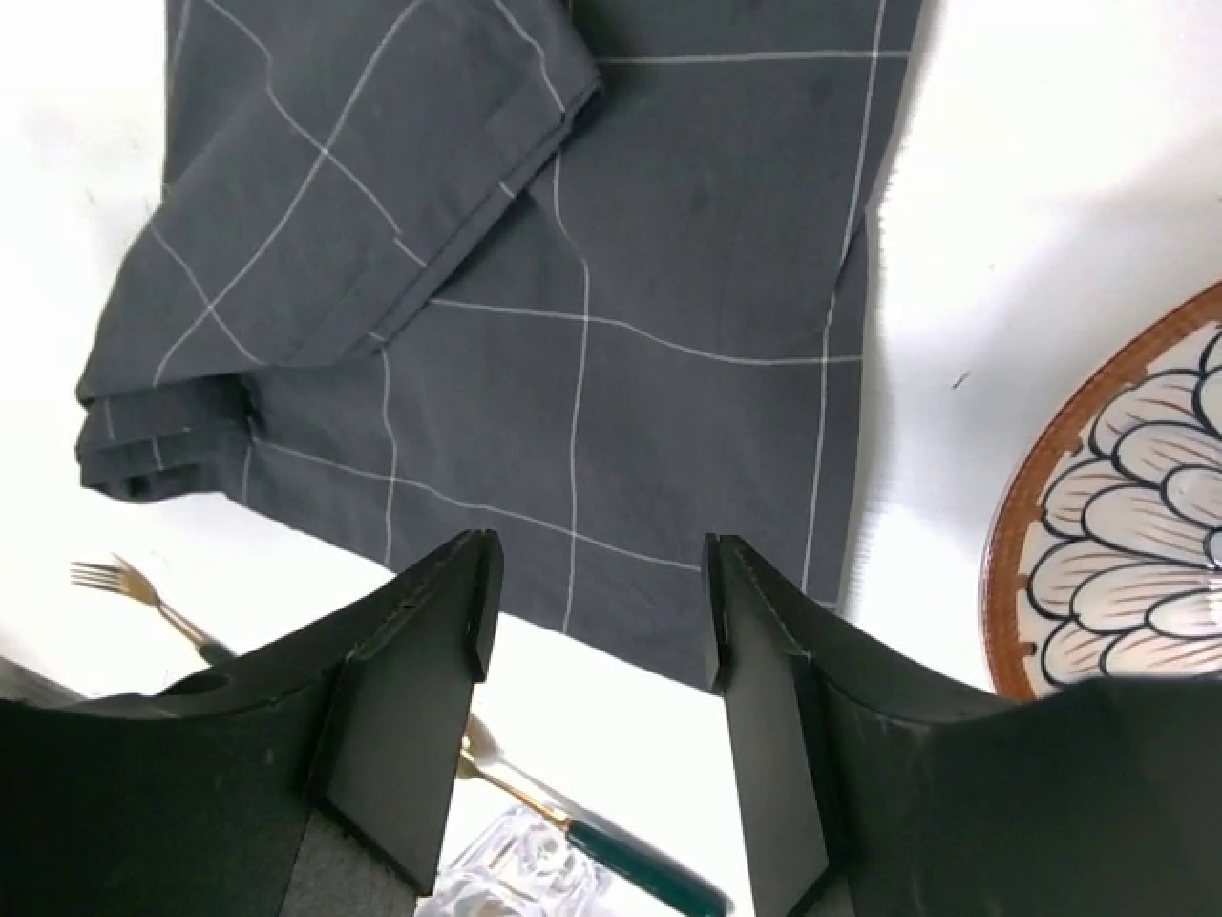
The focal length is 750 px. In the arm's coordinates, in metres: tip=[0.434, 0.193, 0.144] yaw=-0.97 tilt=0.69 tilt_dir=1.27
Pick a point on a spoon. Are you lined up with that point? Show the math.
Spoon: pixel (608, 845)
Where the gripper would land if lowered straight down: (774, 403)
Error right in the image ≈ -0.068 m
Error up in the image ≈ -0.231 m
Image right, in the arm's axes = (cos(yaw), sin(yaw)) = (cos(-0.97), sin(-0.97)) = (0.565, -0.825)
Image up, in the arm's axes = (-sin(yaw), cos(yaw)) = (0.825, 0.565)
Move = error right × image right + error up × image up = -0.068 × (0.565, -0.825) + (-0.231) × (0.825, 0.565) = (-0.229, -0.074) m
Goal = tip + move = (0.434, 0.193) + (-0.229, -0.074) = (0.205, 0.119) m
Distance to move = √((-0.229)² + (-0.074)²) = 0.241 m
Lined up (within 0.02 m)? 0.241 ≥ 0.02, so no
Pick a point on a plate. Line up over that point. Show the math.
Plate: pixel (1100, 587)
Where the gripper would land if lowered straight down: (774, 403)
Error right in the image ≈ 0.101 m
Error up in the image ≈ -0.039 m
Image right, in the arm's axes = (cos(yaw), sin(yaw)) = (cos(-0.97), sin(-0.97)) = (0.565, -0.825)
Image up, in the arm's axes = (-sin(yaw), cos(yaw)) = (0.825, 0.565)
Move = error right × image right + error up × image up = 0.101 × (0.565, -0.825) + (-0.039) × (0.825, 0.565) = (0.025, -0.105) m
Goal = tip + move = (0.434, 0.193) + (0.025, -0.105) = (0.459, 0.088) m
Distance to move = √(0.025² + (-0.105)²) = 0.108 m
Lined up before moving (within 0.02 m)? 0.108 ≥ 0.02, so no
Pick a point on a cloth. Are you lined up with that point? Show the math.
Cloth: pixel (506, 266)
Where the gripper would land if lowered straight down: (774, 403)
Error right in the image ≈ -0.102 m
Error up in the image ≈ 0.040 m
Image right, in the arm's axes = (cos(yaw), sin(yaw)) = (cos(-0.97), sin(-0.97)) = (0.565, -0.825)
Image up, in the arm's axes = (-sin(yaw), cos(yaw)) = (0.825, 0.565)
Move = error right × image right + error up × image up = -0.102 × (0.565, -0.825) + 0.040 × (0.825, 0.565) = (-0.025, 0.107) m
Goal = tip + move = (0.434, 0.193) + (-0.025, 0.107) = (0.409, 0.300) m
Distance to move = √((-0.025)² + 0.107²) = 0.110 m
Lined up (within 0.02 m)? 0.110 ≥ 0.02, so no
